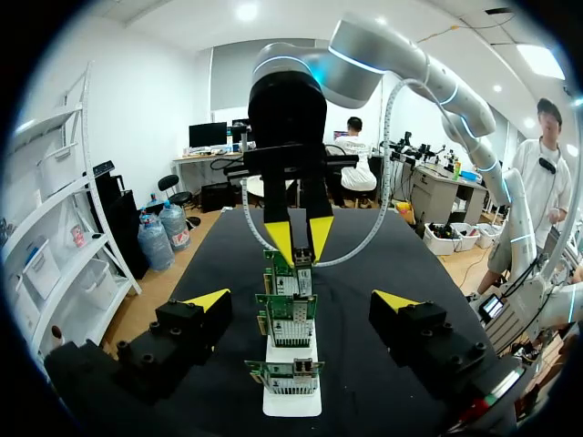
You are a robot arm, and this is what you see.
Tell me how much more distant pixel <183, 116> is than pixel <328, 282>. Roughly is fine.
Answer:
1804mm
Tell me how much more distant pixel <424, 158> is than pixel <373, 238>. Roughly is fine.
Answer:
1244mm
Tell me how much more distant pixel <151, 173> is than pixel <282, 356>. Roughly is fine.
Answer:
1509mm
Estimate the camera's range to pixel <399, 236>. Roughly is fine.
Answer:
560mm
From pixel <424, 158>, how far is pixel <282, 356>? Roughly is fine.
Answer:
2328mm
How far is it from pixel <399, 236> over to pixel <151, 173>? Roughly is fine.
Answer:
2484mm
